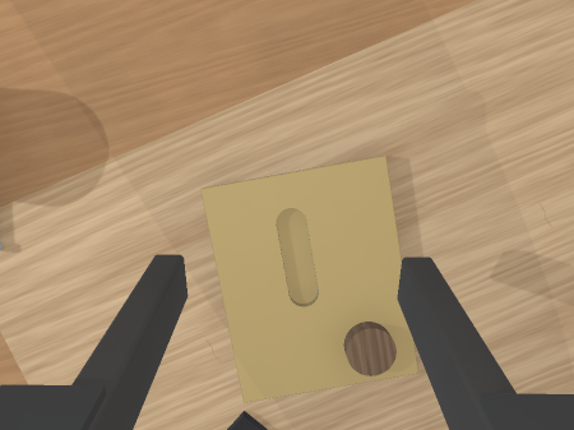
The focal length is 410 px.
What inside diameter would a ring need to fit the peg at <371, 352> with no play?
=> Approx. 2.6 cm
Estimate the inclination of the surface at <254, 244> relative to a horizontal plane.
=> Approx. 0 deg
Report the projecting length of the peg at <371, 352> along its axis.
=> Approx. 0.9 cm
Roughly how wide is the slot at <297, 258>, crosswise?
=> Approx. 1.6 cm
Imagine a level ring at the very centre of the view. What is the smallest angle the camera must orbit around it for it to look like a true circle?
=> Approx. 7 deg
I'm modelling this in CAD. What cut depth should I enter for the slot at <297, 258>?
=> Approx. 0.5 cm
